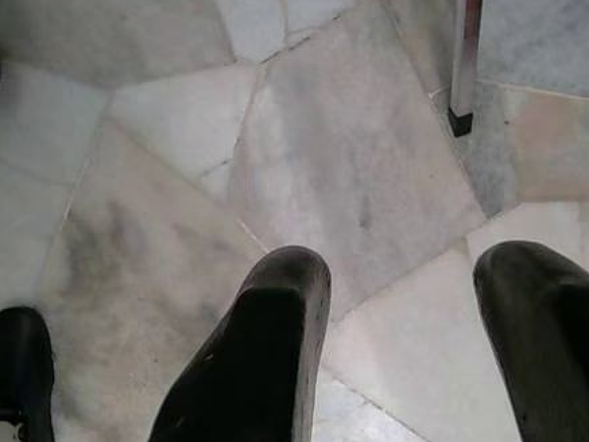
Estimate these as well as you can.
Input: How far is the point at (468, 4) from where the picture was taken? I need it in inches.
Output: ~20.8in
Input: Give the depth of the point at (241, 31) relative to the camera. I need it in inches.
Output: ~27.7in
Input: What's the distance from my viewpoint to the point at (147, 258)? I need it in inches.
Output: ~26.7in
Input: Is it more than 20in from the camera to the point at (343, 369)?
Output: yep
Input: what depth is the point at (278, 49) at
I need it in inches.
Output: ~27.5in
Input: In this picture, how far from the camera is the point at (437, 50)? I need it in inches.
Output: ~27.0in
Input: Estimate the distance from the camera to the point at (369, 438). I need it in inches.
Output: ~25.5in
